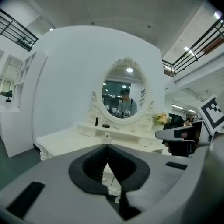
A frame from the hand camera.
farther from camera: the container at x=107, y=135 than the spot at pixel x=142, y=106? no
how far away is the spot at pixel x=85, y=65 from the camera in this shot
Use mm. 657 mm
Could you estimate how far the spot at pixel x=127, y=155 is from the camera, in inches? 3 in
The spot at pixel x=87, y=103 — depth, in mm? 646 mm
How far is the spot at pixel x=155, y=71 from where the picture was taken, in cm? 63 cm
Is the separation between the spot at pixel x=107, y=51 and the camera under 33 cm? no
